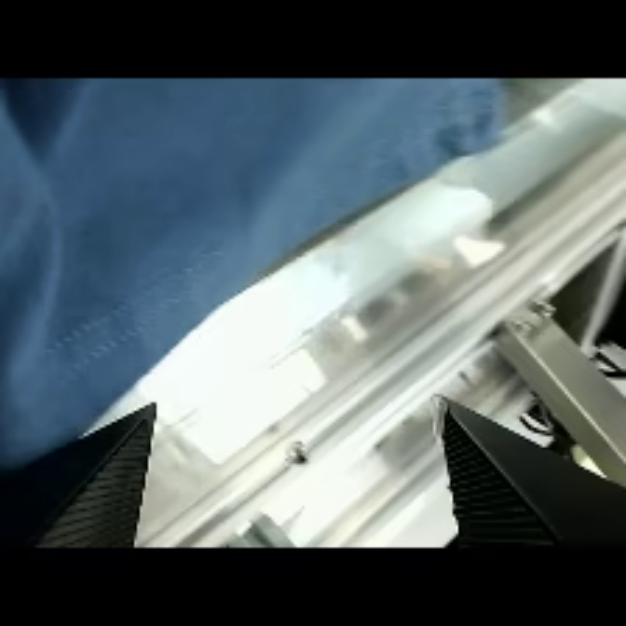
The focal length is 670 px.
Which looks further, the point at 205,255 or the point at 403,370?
the point at 403,370

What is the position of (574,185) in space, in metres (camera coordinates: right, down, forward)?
(0.146, -0.071, 0.346)

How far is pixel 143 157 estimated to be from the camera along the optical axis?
0.159m

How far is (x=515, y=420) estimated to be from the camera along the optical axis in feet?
1.490

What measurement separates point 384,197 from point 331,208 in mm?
28

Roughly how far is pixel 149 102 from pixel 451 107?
0.124 meters

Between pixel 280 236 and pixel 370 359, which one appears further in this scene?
pixel 370 359

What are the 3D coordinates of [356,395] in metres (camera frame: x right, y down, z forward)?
(0.029, 0.032, 0.301)

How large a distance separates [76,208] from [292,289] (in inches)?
3.59

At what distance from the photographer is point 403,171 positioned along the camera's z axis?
0.237m

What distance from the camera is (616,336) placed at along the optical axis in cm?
47.6

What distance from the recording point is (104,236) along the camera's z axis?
0.539 feet

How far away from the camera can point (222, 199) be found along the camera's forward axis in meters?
0.184

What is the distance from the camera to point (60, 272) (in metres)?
0.162

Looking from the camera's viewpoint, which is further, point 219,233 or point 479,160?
point 479,160

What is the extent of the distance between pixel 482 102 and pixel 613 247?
19.2 cm

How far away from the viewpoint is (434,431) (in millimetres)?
375

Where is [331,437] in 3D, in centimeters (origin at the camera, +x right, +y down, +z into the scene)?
(1.7, 5.1, 29.9)

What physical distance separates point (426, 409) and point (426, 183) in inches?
5.56

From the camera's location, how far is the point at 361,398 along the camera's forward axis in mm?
303

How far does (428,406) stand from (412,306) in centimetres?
7.6
